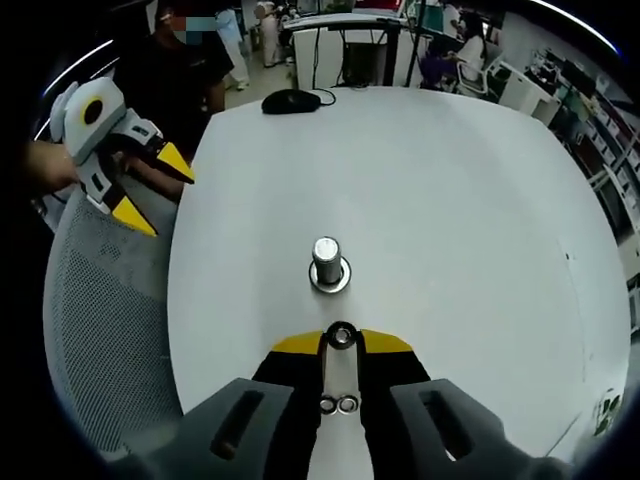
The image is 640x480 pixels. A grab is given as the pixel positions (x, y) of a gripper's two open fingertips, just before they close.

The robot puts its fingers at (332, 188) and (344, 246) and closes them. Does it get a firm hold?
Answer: No

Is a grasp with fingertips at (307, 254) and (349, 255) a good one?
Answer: Yes

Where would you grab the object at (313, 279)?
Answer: [[302, 270], [354, 265]]

